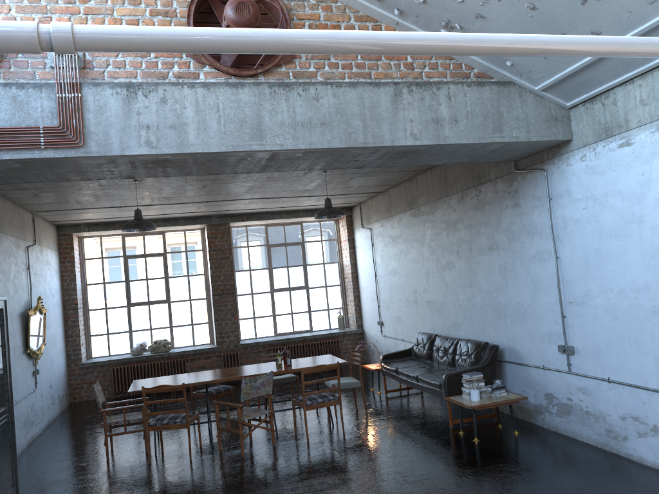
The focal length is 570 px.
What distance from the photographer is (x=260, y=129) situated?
545 centimetres

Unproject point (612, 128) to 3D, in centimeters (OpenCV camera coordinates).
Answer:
(286, -119, 577)

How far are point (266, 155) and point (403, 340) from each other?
22.6 feet

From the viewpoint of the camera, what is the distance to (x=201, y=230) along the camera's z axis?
46.5 feet

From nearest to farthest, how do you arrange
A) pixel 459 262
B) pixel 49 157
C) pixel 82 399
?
pixel 49 157
pixel 459 262
pixel 82 399

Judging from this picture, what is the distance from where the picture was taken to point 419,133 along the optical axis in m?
5.87

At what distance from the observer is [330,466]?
6568 millimetres

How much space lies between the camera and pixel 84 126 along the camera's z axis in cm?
504

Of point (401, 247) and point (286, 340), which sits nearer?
point (401, 247)

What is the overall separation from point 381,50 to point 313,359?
286 inches

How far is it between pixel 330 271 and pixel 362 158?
29.0ft

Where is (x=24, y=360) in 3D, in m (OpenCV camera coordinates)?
(-4.90, 1.83, 9.18)

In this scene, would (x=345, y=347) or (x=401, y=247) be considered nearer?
(x=401, y=247)

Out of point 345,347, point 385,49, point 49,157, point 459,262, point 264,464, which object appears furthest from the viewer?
point 345,347

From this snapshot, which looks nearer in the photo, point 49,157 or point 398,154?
point 49,157

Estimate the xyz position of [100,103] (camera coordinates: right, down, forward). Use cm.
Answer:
(-205, -128, 509)

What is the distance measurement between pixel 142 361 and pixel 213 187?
17.2ft

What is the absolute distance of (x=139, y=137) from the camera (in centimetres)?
515

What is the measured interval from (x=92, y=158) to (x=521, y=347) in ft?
18.8

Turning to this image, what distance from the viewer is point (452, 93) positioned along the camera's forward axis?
6001mm

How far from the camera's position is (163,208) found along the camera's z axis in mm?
11635

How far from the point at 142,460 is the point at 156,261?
7.01 metres

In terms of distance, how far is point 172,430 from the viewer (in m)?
9.02
